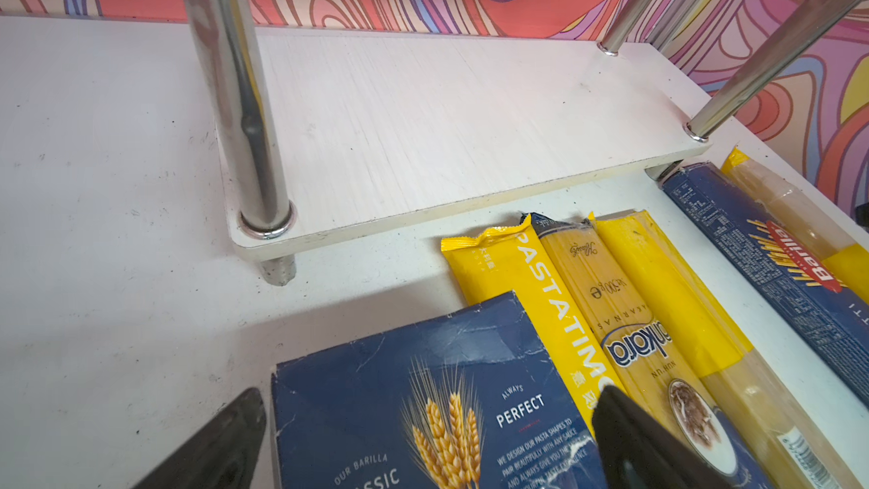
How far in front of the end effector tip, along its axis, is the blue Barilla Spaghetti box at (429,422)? 38 mm.
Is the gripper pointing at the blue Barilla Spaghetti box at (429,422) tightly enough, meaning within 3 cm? no
